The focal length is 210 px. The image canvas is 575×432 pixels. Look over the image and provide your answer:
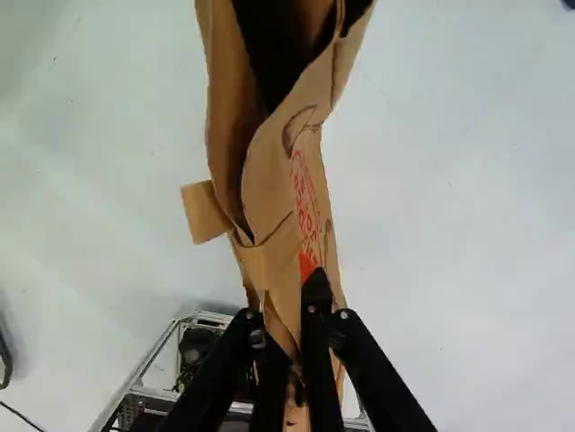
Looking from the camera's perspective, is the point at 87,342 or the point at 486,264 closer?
the point at 486,264

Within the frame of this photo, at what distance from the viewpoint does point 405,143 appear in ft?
1.911

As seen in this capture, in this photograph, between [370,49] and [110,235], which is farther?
[110,235]

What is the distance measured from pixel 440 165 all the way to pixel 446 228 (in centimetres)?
19.3

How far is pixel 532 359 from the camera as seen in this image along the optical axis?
79.9 cm

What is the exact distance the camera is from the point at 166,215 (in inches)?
25.07

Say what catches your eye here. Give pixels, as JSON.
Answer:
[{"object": "brown paper bag", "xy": [274, 180]}]

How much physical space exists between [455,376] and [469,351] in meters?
0.129

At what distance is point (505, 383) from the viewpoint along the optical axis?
83.7 centimetres

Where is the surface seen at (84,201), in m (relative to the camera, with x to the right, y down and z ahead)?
(-0.624, -0.068, 0.623)

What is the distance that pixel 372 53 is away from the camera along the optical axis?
0.521m

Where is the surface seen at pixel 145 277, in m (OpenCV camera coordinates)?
(-0.486, 0.174, 0.695)

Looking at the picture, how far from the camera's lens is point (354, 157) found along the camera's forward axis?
1.947 ft

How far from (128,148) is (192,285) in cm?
44.2

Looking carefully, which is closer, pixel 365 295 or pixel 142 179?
pixel 142 179

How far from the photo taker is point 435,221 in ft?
2.124

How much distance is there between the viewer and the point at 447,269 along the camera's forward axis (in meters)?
0.694

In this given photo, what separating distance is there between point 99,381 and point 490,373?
1.549 metres
